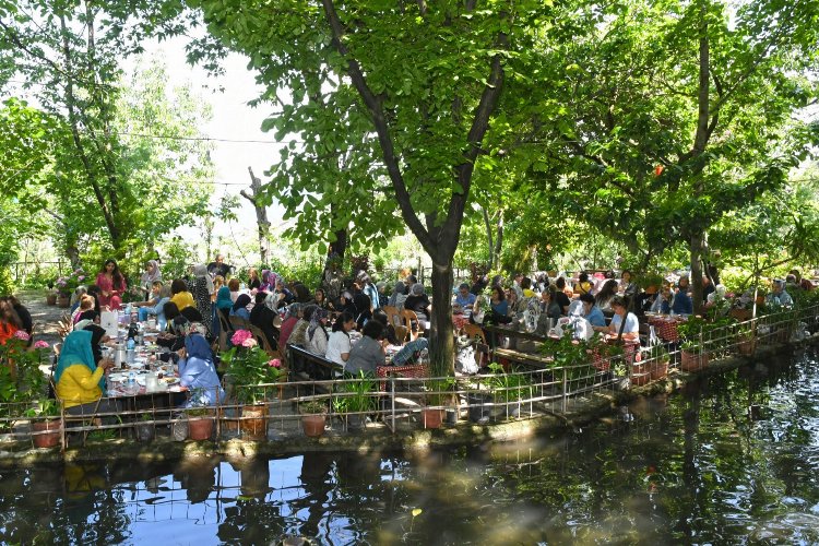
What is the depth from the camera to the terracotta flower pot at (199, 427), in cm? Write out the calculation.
Edge pixels: (188, 428), (212, 428)
Actual size across the view ≈ 29.6 cm
Size in pixels = 212 - 188 = 24 px
Focal length ≈ 750 px
Distance = focal length · actual size / size in pixels = 750 · 29.6 / 24 = 925.0 cm
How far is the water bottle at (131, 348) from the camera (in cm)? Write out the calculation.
Edge pixels: (130, 336), (130, 363)
Actual size across the view ≈ 36.6 cm
Size in pixels = 363 - 336 = 27 px
Distance = focal length · actual size / size in pixels = 750 · 36.6 / 27 = 1016.7 cm
